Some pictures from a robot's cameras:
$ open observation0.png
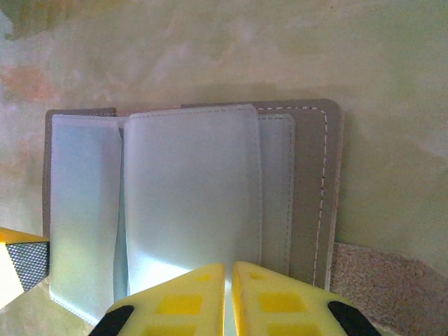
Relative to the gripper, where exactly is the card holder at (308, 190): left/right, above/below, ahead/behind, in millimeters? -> 23 millimetres right, 33 millimetres up and 1 millimetre forward from the fingertips.
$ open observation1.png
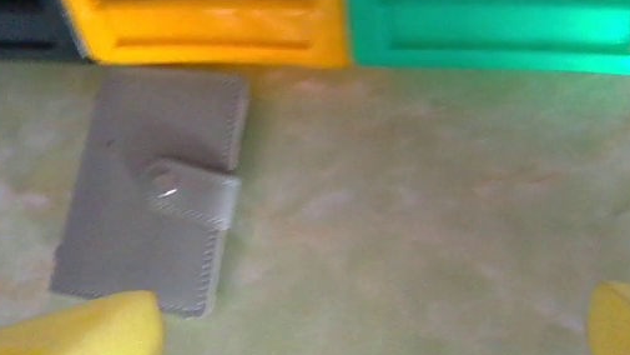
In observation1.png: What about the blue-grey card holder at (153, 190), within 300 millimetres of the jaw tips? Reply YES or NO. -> YES
